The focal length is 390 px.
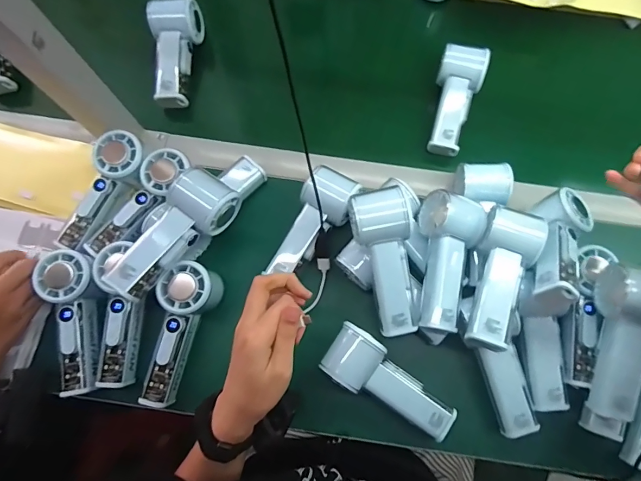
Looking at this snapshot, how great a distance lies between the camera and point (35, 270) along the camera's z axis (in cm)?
44.9

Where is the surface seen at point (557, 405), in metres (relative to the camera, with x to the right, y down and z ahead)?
(0.259, 0.179, 0.409)

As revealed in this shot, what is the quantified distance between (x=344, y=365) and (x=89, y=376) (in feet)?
0.899

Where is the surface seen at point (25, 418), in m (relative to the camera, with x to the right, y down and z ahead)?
(-0.307, 0.187, 0.443)

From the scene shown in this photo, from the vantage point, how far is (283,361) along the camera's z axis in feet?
1.096

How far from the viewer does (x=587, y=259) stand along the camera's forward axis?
0.418m

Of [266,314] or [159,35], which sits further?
[159,35]

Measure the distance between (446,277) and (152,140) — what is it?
1.367 ft

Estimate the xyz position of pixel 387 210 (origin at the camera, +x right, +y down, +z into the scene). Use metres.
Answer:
(0.068, -0.030, 0.389)

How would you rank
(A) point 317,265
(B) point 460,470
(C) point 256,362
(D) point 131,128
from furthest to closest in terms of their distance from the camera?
(B) point 460,470 → (D) point 131,128 → (A) point 317,265 → (C) point 256,362

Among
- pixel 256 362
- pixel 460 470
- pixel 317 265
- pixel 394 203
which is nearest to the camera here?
pixel 256 362

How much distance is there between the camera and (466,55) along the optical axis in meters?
0.513

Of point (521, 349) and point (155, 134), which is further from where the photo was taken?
point (155, 134)

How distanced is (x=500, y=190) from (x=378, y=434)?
31.4 cm

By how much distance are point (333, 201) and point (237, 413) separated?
0.246m

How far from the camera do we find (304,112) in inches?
32.31

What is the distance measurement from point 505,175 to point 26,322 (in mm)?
573

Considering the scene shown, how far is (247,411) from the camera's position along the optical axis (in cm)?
33.6

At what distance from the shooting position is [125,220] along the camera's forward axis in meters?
0.480

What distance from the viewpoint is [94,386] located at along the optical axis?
443 mm

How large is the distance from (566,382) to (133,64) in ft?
3.470

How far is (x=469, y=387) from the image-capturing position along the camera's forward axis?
0.435 meters

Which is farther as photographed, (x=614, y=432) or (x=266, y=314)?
(x=614, y=432)
